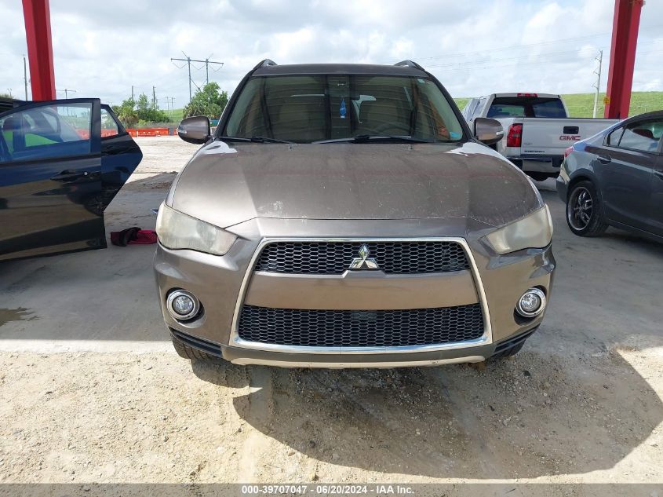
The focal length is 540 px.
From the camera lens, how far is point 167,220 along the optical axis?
2.52 m

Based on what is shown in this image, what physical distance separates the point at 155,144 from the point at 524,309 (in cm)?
2984

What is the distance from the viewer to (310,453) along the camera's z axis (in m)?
2.45

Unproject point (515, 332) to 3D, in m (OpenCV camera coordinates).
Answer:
(0.84, 0.38, 2.46)

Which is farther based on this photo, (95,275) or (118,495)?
(95,275)

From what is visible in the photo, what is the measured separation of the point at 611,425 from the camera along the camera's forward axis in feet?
8.72

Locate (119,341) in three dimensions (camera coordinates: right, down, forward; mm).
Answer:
(-1392, 613, 3549)

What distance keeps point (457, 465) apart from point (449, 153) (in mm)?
1672

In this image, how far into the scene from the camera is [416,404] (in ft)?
9.32

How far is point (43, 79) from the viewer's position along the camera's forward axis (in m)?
10.5

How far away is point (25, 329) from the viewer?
12.4 ft

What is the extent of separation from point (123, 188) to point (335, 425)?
9324mm

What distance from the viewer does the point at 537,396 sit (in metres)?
2.92

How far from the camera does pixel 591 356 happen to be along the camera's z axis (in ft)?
11.1

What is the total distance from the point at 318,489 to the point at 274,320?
0.71 m

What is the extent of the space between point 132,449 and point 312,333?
1.01m

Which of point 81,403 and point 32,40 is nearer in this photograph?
point 81,403

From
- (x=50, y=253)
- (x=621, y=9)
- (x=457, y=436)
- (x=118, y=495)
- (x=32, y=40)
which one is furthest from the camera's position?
(x=621, y=9)

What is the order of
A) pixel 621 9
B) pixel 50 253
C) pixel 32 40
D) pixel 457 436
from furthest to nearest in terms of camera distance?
pixel 621 9 > pixel 32 40 > pixel 50 253 > pixel 457 436

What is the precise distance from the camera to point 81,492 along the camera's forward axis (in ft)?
7.21

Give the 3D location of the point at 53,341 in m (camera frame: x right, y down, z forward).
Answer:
(-1.83, 0.62, 3.56)

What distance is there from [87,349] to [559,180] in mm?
5971

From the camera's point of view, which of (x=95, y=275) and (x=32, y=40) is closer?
(x=95, y=275)
